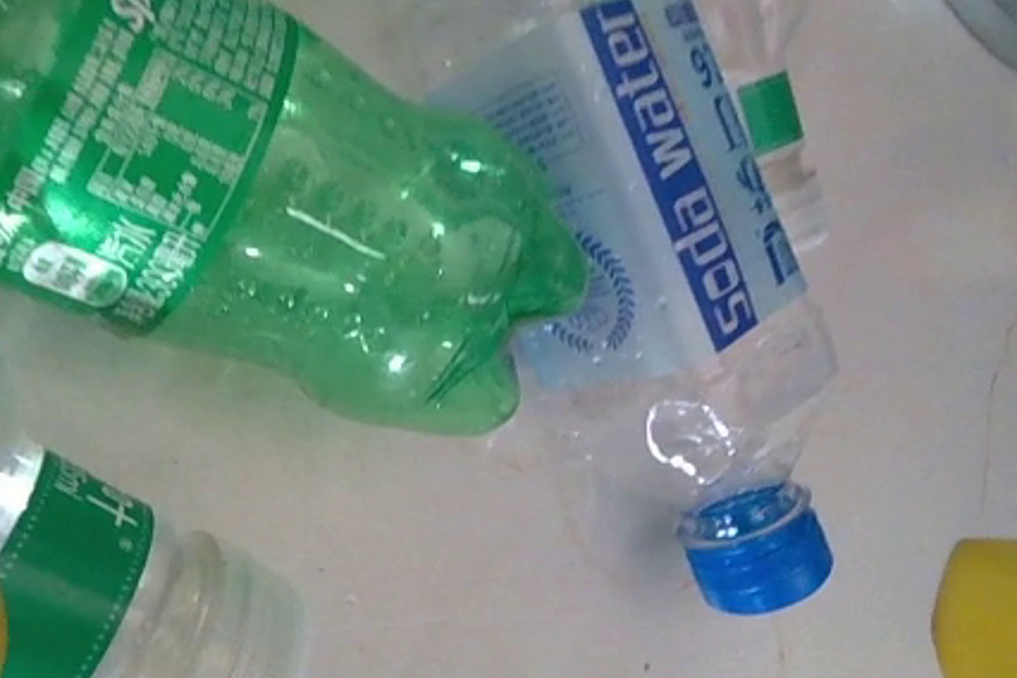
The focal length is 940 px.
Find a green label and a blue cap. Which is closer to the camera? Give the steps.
Green label: pixel (70, 564), depth ≈ 12.2 cm
Blue cap: pixel (760, 552), depth ≈ 21.2 cm
Comparison: 12.2 < 21.2
Closer: green label
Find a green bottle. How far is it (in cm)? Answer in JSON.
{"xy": [70, 113], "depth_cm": 12.4}
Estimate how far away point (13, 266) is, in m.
0.133
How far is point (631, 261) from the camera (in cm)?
19.1
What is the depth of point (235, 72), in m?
0.136
